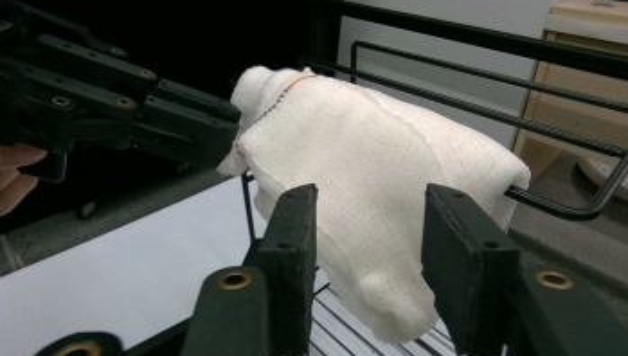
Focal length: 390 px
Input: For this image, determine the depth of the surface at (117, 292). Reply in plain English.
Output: The estimated depth of the surface at (117, 292) from the camera is 17.2 inches.
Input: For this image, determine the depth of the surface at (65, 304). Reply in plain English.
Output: The estimated depth of the surface at (65, 304) from the camera is 16.6 inches.
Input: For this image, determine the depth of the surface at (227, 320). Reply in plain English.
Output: The estimated depth of the surface at (227, 320) from the camera is 2.3 inches.
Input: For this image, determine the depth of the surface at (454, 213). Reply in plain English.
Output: The estimated depth of the surface at (454, 213) from the camera is 3.3 inches.
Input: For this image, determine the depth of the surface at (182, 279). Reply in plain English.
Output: The estimated depth of the surface at (182, 279) from the camera is 17.6 inches.
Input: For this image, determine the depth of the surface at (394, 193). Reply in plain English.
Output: The estimated depth of the surface at (394, 193) from the camera is 5.6 inches.
